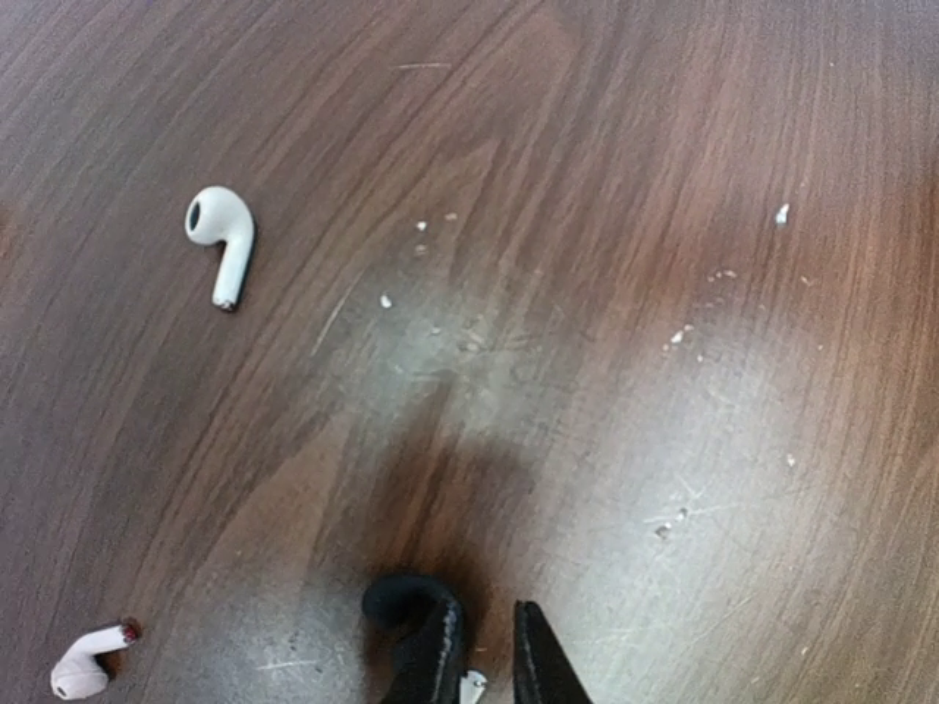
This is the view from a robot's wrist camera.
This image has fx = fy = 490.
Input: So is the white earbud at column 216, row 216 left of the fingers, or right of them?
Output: Left for the white earbud at column 216, row 216.
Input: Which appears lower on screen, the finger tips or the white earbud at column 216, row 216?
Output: In the frame, the finger tips appear lower than the white earbud at column 216, row 216.
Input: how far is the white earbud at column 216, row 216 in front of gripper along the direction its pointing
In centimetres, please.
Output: Approximately 4.9 cm.
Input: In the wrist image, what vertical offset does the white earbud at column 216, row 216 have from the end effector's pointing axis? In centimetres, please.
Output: A correction of 7.7 cm up.
